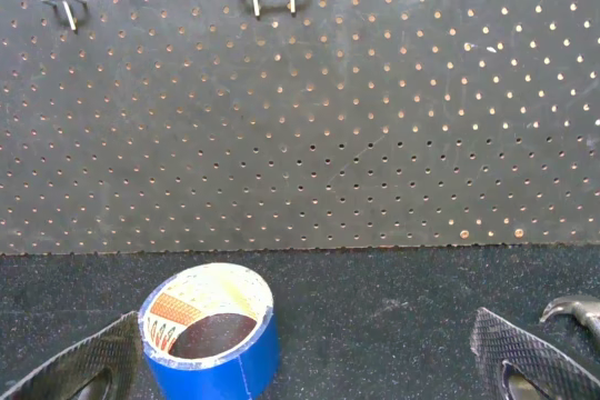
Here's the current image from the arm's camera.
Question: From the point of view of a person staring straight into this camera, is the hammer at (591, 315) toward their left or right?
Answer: Left

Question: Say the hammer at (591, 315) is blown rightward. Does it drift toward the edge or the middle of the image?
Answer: The edge

